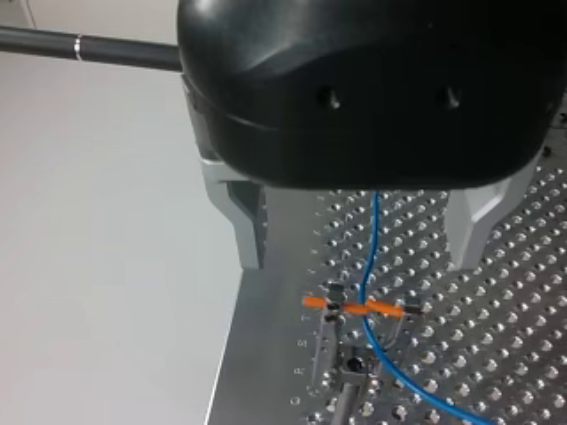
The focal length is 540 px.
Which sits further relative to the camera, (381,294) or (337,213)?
(337,213)

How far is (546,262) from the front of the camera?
1.327ft

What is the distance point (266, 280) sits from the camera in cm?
38.8

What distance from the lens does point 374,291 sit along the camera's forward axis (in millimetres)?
382

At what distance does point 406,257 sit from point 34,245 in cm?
30.3

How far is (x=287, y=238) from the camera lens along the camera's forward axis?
0.42 metres

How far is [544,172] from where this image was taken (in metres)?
0.48

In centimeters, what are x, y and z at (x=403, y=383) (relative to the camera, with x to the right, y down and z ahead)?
(7.5, 10.7, 33.1)

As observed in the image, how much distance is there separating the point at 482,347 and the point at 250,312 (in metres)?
0.16

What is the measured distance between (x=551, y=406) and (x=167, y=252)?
300mm

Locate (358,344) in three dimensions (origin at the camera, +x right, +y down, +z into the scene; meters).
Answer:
(0.050, 0.087, 0.351)

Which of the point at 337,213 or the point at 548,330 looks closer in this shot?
the point at 548,330

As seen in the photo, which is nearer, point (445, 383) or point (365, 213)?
point (445, 383)

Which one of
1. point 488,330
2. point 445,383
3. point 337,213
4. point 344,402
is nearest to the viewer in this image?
point 344,402

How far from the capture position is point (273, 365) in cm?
34.0

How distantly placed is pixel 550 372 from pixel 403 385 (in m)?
0.10

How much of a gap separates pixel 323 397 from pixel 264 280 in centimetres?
9.7

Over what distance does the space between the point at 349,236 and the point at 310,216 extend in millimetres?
36

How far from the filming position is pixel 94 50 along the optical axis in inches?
26.19

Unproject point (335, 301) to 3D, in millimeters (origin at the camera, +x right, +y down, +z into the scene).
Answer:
(17, 30, 178)

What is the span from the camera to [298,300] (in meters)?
0.38

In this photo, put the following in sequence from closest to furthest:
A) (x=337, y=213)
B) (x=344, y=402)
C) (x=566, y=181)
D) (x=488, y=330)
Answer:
(x=344, y=402), (x=488, y=330), (x=337, y=213), (x=566, y=181)

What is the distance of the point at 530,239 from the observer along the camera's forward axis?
1.381 feet
